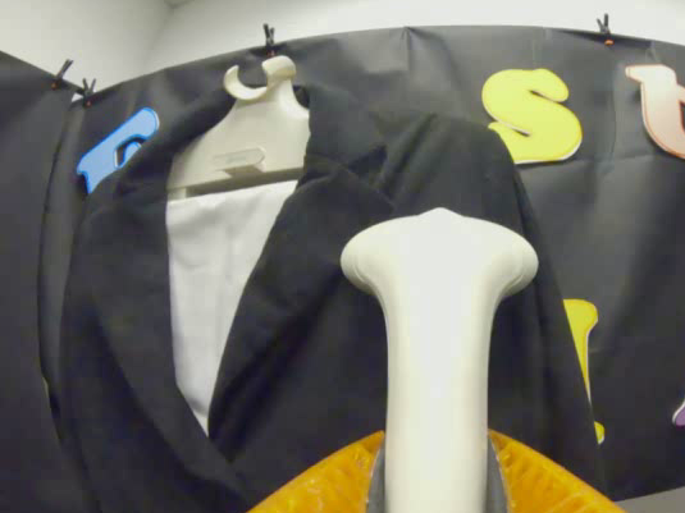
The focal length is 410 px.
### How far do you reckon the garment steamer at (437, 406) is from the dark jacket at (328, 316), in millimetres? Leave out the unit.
144

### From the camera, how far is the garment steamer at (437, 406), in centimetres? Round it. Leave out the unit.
12

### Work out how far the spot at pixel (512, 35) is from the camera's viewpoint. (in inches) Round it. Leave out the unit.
29

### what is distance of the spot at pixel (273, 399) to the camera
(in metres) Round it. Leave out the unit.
0.25

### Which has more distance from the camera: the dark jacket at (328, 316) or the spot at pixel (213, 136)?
spot at pixel (213, 136)

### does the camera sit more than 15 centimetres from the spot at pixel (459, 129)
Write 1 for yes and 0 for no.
1

